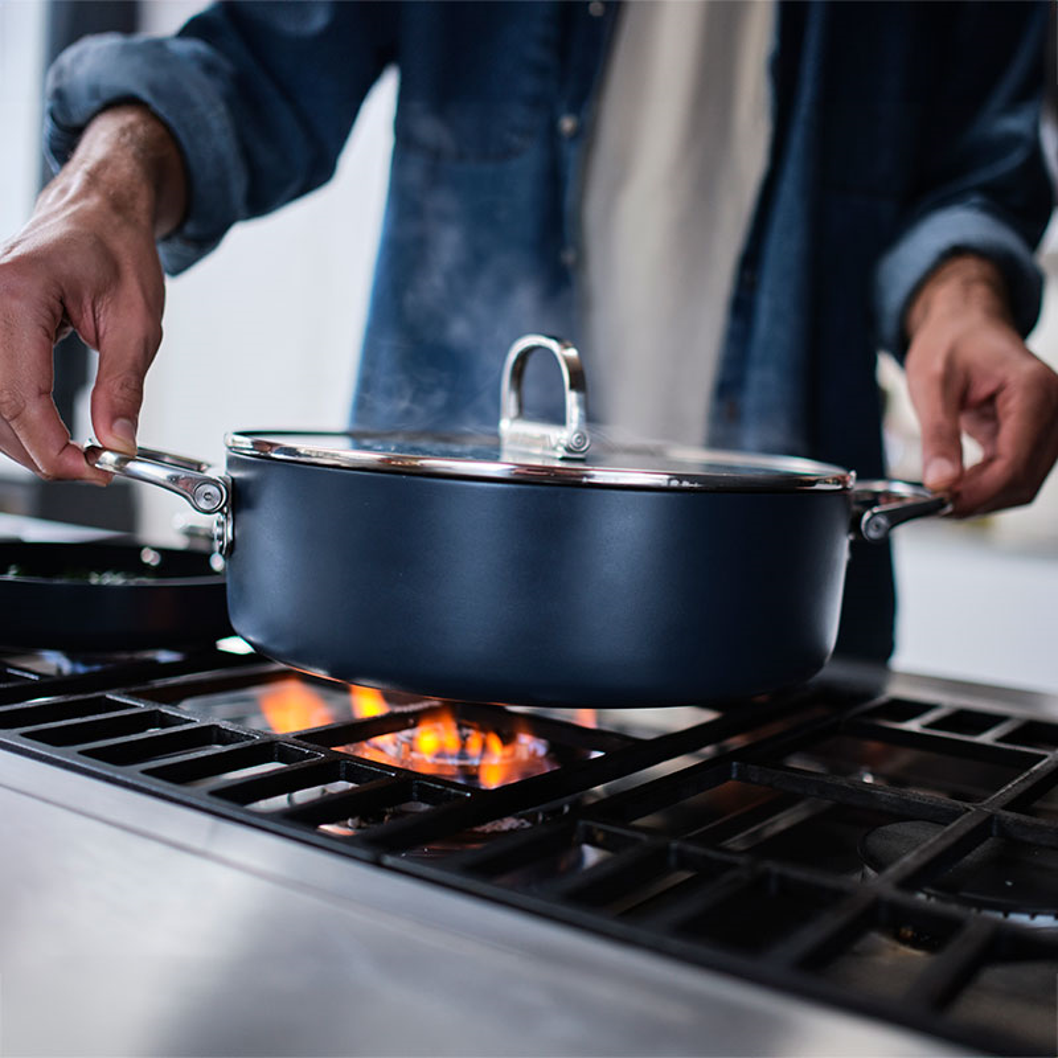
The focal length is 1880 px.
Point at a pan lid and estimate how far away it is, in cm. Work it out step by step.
Pixel: (542, 446)
Edges: (230, 435), (849, 472)
Apparent size = √((849 - 230)² + (472 - 435)²) = 620 px
Actual size ≈ 28.3 cm
Depth = focal length × actual size / apparent size = 1880 × 28.3 / 620 = 85.8 cm
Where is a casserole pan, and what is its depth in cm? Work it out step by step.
Pixel: (530, 553)
Edges: (87, 454), (940, 507)
Apparent size = √((940 - 87)² + (507 - 454)²) = 855 px
Actual size ≈ 35.8 cm
Depth = focal length × actual size / apparent size = 1880 × 35.8 / 855 = 78.7 cm
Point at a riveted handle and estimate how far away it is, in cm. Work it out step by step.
Pixel: (173, 482)
Edges: (90, 442), (230, 511)
Apparent size = √((230 - 90)² + (511 - 442)²) = 156 px
Actual size ≈ 7.1 cm
Depth = focal length × actual size / apparent size = 1880 × 7.1 / 156 = 85.6 cm
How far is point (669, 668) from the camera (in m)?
0.791
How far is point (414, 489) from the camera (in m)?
0.775
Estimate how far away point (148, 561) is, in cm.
113.6
